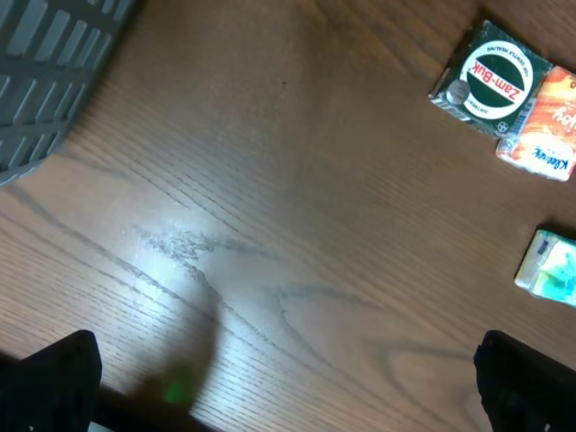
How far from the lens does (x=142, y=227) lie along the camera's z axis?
0.328 m

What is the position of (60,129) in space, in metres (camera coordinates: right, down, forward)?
(-0.166, -0.063, 0.281)

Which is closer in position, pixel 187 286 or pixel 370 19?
pixel 370 19

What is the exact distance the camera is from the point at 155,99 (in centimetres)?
30.5

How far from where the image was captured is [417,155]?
12.74 inches

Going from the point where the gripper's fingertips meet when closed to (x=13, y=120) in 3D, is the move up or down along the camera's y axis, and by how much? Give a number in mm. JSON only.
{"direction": "up", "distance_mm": 85}

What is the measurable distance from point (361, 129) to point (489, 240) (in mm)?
151

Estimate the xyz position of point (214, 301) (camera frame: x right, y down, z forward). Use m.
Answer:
(-0.066, 0.076, 0.345)

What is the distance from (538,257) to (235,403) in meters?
0.302

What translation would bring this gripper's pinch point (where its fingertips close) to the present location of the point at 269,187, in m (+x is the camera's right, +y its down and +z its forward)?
(-0.014, -0.057, 0.229)

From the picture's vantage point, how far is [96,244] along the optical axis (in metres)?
0.329

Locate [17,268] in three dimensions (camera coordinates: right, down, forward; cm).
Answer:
(-23.3, 4.5, 33.1)

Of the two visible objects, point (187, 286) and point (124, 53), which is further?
point (187, 286)

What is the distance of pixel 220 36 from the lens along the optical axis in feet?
0.974

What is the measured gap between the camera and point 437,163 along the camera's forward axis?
326 millimetres

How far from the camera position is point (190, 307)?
0.345 m

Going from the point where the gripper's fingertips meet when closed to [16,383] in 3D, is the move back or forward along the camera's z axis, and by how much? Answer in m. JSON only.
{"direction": "back", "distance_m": 0.024}

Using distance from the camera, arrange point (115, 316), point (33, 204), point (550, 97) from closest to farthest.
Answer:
point (550, 97) < point (33, 204) < point (115, 316)

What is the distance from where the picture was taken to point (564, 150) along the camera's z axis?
29.6 cm

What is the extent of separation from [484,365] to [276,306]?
268 millimetres

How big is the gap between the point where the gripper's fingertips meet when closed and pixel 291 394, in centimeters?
30.6

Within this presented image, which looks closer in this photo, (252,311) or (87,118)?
(87,118)

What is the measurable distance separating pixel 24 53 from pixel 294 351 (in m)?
0.298

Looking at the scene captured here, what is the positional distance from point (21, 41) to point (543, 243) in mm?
386

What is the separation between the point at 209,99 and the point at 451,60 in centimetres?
19.3

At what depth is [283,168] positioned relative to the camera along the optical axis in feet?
1.055

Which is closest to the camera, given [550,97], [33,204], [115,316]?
[550,97]
